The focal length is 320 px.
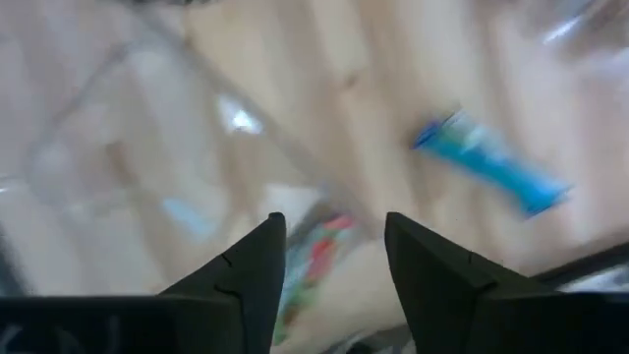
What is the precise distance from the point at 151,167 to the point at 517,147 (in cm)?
28.7

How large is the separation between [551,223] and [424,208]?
0.375 ft

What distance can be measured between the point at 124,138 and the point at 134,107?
2.4 cm

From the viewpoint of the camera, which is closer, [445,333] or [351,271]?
[445,333]

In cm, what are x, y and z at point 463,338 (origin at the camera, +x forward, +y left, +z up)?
(6.3, -3.0, -3.3)

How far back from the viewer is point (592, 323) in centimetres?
3.8

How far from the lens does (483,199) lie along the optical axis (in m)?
0.261

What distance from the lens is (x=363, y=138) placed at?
24.6cm

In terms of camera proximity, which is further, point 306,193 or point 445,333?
point 306,193

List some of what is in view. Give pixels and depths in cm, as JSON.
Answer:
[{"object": "reddish-green bar", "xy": [314, 258], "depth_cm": 25.9}]

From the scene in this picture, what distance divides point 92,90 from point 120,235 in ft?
0.356

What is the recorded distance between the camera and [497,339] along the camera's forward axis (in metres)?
0.053

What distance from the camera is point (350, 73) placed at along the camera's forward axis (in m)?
0.238

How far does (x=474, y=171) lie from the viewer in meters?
0.239

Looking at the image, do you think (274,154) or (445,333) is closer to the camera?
(445,333)

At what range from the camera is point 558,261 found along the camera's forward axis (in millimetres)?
275

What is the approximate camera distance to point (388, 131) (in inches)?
9.71

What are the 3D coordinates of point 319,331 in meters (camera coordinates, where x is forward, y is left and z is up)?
(0.270, -0.006, -0.132)
